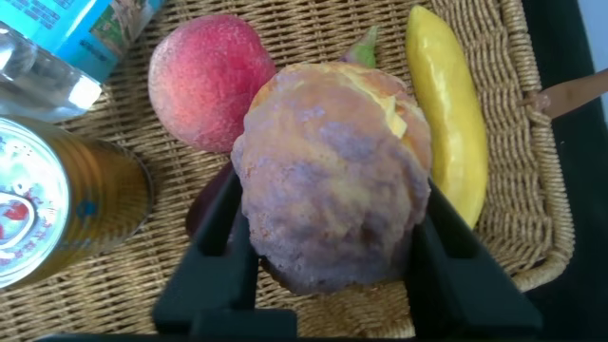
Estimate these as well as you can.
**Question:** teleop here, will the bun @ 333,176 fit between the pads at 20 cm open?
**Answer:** Yes

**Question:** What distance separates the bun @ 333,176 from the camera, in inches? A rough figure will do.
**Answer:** ~3 in

